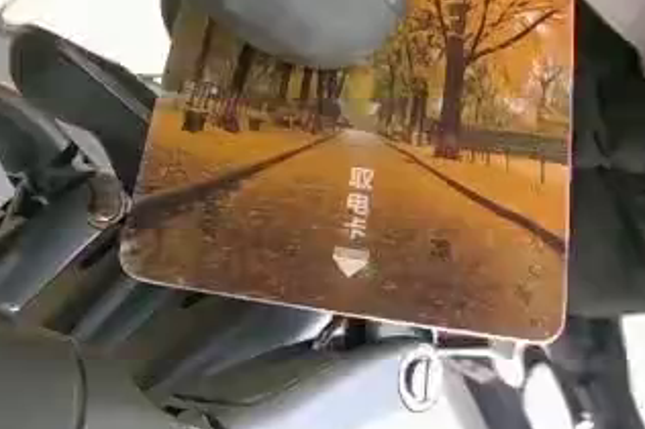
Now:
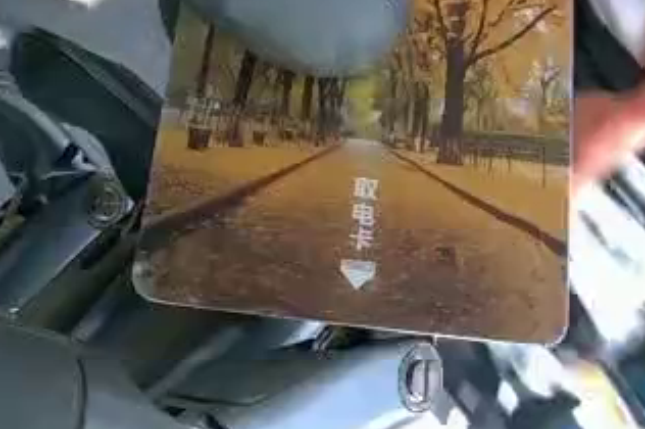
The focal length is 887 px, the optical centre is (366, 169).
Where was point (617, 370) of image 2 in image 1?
out of view
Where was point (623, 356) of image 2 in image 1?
out of view
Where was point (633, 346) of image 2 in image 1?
out of view
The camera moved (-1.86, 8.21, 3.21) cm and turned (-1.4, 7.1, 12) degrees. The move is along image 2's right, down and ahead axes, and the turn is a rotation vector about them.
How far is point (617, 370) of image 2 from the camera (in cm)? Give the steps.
In image 1: out of view, so can't triangulate
Depth by eye ≈ 210.8 cm
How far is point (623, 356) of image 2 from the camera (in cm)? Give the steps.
In image 1: out of view, so can't triangulate
Depth by eye ≈ 209.0 cm
